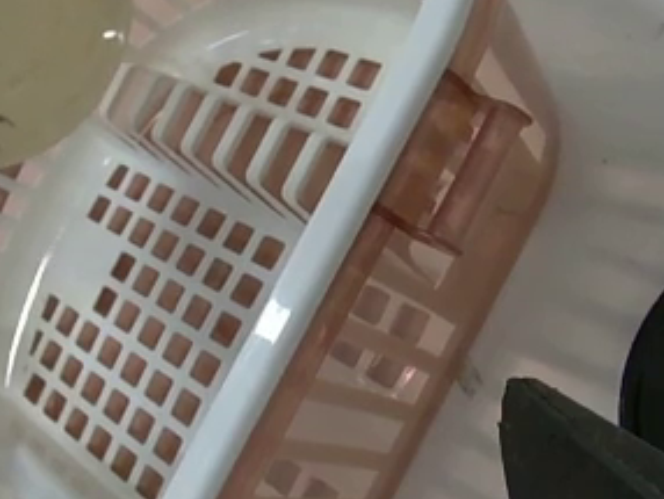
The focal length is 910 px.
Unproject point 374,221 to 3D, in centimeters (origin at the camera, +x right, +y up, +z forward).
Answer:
(1.1, 0.8, 25.4)

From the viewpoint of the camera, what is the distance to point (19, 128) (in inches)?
17.38

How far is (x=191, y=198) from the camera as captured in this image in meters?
0.49

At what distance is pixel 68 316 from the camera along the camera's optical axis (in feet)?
1.70

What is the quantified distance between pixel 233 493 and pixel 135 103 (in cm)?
28.7

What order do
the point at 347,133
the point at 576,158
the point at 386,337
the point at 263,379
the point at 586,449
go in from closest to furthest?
the point at 586,449, the point at 263,379, the point at 386,337, the point at 576,158, the point at 347,133

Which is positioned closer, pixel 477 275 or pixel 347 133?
pixel 477 275

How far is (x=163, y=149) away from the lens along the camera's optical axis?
1.580 ft

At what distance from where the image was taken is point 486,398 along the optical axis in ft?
1.27

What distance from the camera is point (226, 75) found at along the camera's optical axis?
0.51 meters

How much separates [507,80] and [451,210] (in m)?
0.09

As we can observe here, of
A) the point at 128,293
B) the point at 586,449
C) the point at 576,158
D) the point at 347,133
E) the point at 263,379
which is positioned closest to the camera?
the point at 586,449

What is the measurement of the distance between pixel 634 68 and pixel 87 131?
0.30m

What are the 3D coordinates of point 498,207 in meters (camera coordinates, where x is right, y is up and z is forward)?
(0.062, 0.016, 0.350)

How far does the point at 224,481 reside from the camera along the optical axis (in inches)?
9.77

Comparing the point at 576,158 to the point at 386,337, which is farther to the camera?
the point at 576,158

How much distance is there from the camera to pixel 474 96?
0.26 metres

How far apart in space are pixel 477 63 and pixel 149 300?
271 mm

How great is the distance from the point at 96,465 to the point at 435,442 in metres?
0.19

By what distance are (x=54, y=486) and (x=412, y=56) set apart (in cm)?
30.3

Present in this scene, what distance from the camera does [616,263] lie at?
0.38 meters

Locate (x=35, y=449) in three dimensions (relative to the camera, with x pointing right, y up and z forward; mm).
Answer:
(-160, -108, 478)

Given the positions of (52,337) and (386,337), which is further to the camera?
(52,337)
